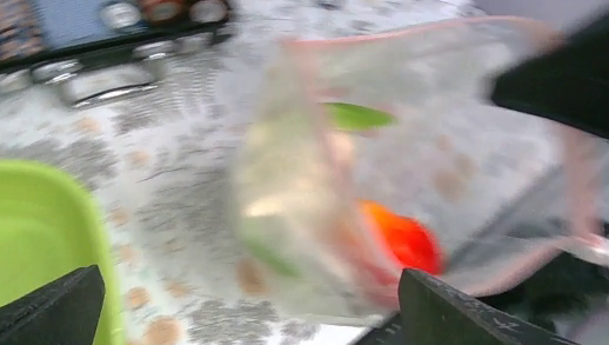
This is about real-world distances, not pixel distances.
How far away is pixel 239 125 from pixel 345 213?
273 millimetres

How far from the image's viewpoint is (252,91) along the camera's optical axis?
55.8 centimetres

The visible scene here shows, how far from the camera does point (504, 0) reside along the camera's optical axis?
0.748 m

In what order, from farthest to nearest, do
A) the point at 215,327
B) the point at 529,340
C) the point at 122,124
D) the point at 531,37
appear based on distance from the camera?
the point at 122,124, the point at 215,327, the point at 531,37, the point at 529,340

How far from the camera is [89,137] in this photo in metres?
0.471

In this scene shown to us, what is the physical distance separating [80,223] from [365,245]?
0.235 m

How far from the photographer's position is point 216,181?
0.503 meters

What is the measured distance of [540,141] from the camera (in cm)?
69.4

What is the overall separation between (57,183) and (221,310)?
186 millimetres

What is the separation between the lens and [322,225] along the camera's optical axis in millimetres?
306

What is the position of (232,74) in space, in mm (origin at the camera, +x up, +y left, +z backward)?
(105, 80, -556)

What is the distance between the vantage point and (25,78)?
1.445 ft

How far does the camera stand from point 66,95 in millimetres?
475

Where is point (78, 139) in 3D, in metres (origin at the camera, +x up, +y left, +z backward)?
(0.031, 0.216, -0.466)

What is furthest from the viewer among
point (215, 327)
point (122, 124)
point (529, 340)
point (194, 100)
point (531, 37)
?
point (194, 100)

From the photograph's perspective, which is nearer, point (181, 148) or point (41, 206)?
point (41, 206)

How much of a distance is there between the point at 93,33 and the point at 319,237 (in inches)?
12.80

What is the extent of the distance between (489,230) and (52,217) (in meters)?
0.476

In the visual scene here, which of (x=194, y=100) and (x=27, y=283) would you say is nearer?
(x=27, y=283)

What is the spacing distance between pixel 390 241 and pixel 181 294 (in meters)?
0.229

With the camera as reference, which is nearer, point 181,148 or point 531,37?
point 531,37

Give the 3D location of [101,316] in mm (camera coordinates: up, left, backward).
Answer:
(-106, 150, -353)

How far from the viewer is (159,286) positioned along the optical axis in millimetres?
444
